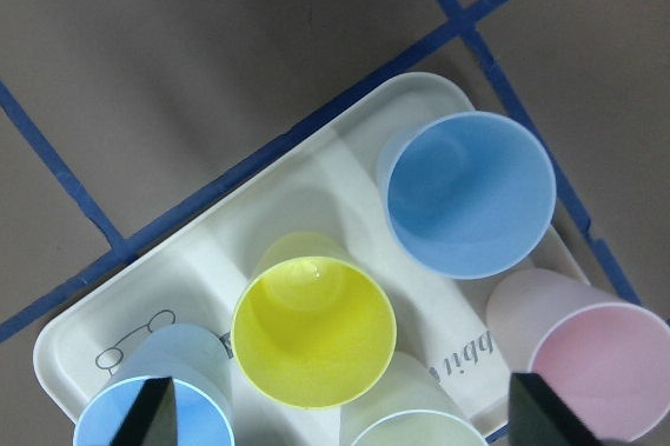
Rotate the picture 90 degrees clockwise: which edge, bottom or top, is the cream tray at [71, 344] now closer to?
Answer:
top
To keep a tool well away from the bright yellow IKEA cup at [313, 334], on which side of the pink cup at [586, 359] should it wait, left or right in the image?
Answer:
right
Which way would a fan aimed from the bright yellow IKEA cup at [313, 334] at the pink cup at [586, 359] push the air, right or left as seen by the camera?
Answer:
right
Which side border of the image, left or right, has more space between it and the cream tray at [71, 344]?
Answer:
right
